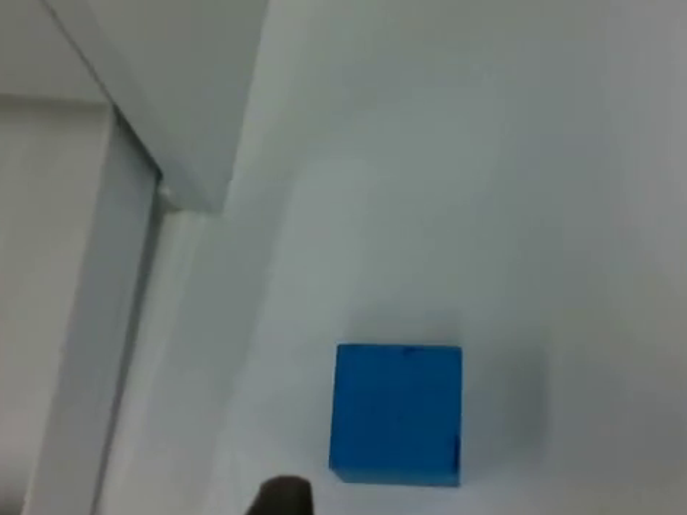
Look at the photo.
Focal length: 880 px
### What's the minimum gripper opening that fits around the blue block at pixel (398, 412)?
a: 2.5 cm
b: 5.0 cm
b

